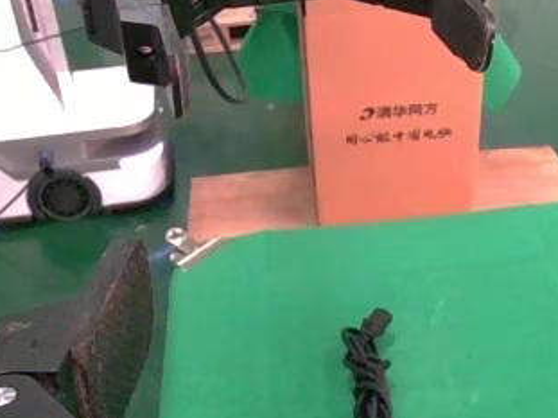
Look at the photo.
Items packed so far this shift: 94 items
Could you check if the surface at column 27, row 122 is closer to the camera than 4m? Format: JSON
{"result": true}

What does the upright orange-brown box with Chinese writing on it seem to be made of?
It seems to be made of cardboard.

0.7m — is the surface at column 219, row 257 closer than that to the camera? Format: JSON
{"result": false}

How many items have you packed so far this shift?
94 items

What is the depth value of the tall cardboard carton at column 393, row 81? Answer in meters. Format: JSON
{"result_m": 1.74}

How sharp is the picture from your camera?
Soft and slightly blurry.

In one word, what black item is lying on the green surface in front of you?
Cord

